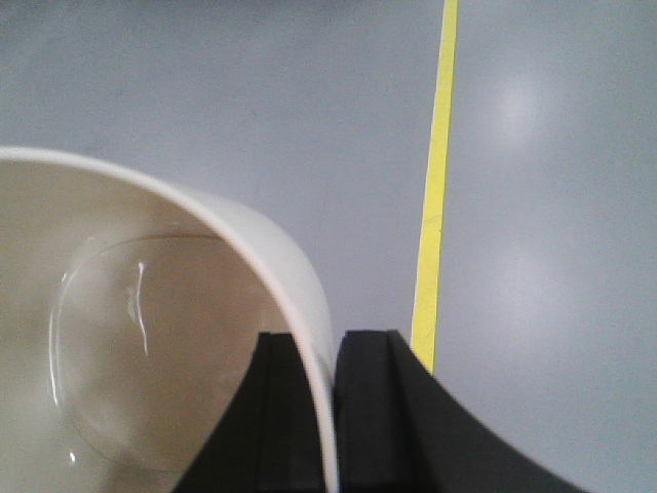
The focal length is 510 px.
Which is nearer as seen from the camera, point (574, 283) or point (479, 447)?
point (479, 447)

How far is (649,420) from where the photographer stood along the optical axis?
45.34 inches

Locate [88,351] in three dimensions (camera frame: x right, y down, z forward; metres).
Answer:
(-0.083, 0.043, 0.178)

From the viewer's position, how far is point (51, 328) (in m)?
0.174

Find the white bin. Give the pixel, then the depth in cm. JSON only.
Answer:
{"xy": [155, 340], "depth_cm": 18.5}

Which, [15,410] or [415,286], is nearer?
[15,410]

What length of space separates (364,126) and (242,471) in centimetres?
165.4

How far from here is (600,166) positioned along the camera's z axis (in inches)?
57.69

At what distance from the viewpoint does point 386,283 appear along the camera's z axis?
1.270 m

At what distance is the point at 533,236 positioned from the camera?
1408 millimetres

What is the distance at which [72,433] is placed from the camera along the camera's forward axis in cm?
17.6

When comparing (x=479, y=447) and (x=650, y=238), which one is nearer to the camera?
(x=479, y=447)

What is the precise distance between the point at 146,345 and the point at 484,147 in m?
1.537

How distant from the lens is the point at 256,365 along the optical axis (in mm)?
102

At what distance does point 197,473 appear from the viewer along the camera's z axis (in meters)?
0.072

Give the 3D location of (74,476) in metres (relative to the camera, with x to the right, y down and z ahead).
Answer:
(-0.084, 0.082, 0.170)

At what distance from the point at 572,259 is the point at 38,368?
51.82 inches

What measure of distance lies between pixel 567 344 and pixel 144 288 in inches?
46.25
